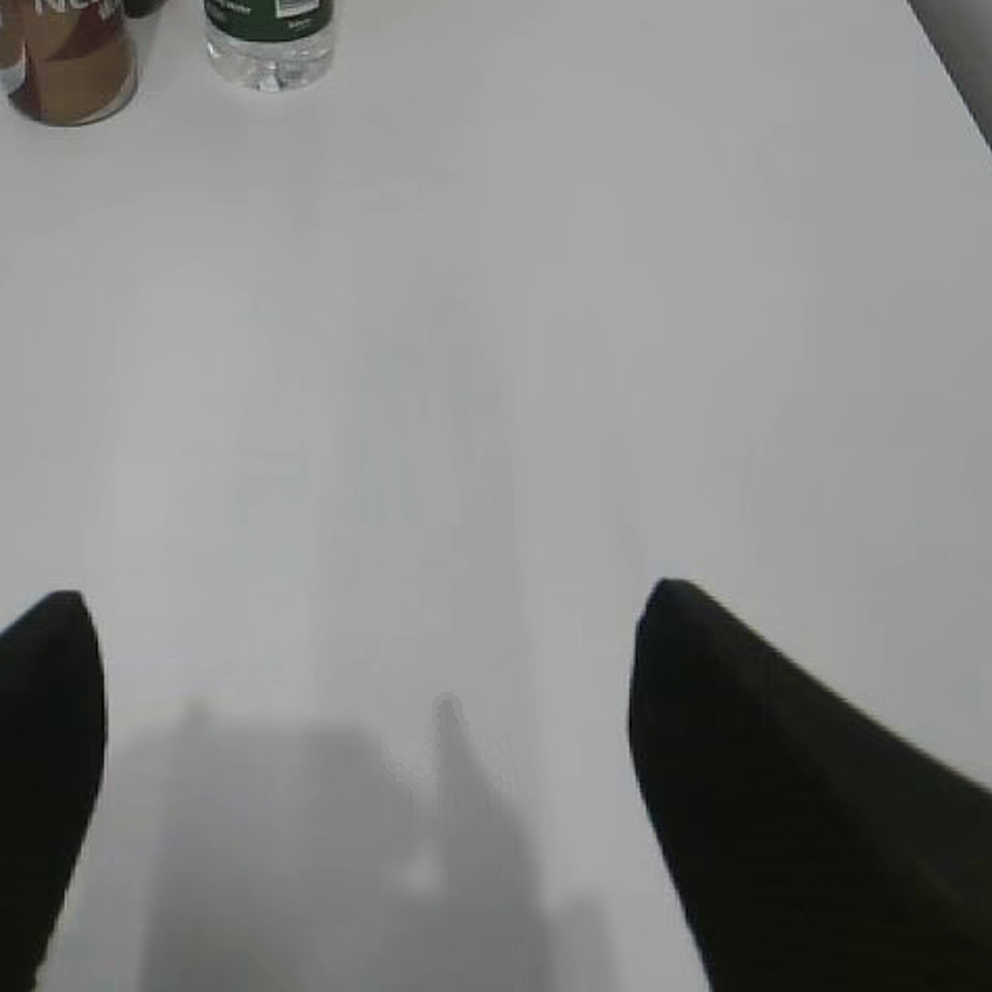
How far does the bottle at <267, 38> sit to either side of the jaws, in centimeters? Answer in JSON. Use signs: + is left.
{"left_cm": 3}

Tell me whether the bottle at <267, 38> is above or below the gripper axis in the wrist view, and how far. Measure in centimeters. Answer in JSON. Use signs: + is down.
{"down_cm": -6}

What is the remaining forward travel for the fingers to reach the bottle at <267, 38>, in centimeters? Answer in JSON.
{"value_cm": 28}

